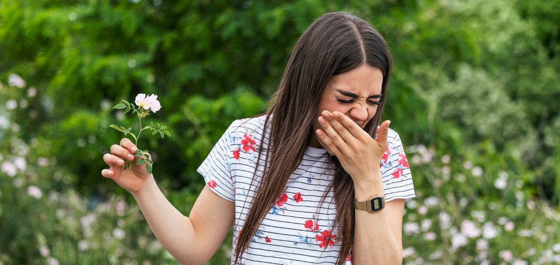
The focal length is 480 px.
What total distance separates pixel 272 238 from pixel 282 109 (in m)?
0.41

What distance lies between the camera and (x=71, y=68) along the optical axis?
12.7ft

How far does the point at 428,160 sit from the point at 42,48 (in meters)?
3.79

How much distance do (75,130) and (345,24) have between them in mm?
2893

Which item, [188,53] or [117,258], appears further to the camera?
[188,53]

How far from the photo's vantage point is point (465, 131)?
48.7 ft

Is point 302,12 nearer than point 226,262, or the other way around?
point 226,262

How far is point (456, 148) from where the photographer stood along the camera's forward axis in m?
4.80

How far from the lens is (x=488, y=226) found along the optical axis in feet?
11.4

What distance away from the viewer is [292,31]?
3955 millimetres

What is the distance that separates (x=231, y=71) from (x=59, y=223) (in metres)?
1.87

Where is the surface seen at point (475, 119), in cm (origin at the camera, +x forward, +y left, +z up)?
(1434, -588, 39)

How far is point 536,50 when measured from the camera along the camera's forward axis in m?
11.7

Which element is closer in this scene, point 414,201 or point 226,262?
point 226,262

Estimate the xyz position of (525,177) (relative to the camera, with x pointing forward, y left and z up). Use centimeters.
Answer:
(487, -251, -46)

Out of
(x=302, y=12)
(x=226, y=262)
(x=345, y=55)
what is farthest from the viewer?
(x=302, y=12)

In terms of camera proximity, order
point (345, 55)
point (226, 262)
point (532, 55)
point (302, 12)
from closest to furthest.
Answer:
1. point (345, 55)
2. point (226, 262)
3. point (302, 12)
4. point (532, 55)

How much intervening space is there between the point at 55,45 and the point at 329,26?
376 cm

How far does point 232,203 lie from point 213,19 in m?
2.98

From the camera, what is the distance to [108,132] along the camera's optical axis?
12.2 feet

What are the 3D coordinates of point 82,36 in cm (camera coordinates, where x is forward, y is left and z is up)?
(445, 184, 90)

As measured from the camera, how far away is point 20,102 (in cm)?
463

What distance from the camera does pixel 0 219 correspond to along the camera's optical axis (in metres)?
3.37
